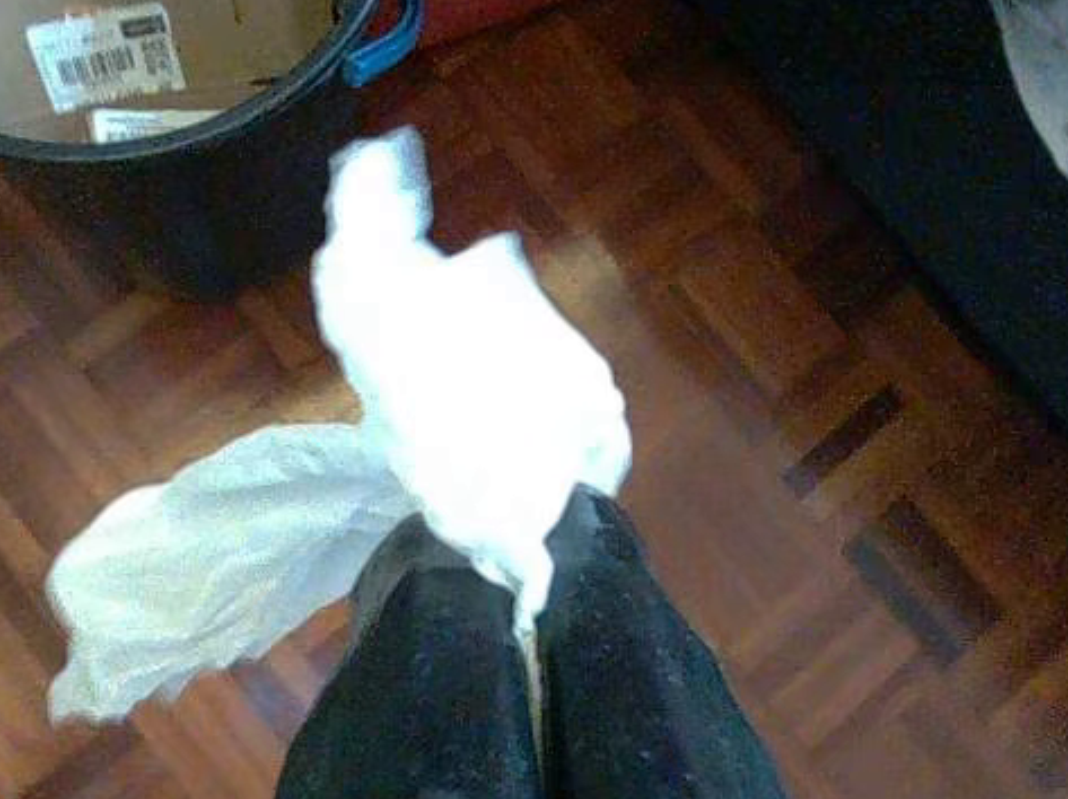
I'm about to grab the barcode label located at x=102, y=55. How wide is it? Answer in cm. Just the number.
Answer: 5.2
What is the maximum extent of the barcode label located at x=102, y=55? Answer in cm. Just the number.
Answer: 8.2
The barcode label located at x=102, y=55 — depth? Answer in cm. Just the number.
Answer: 57.6
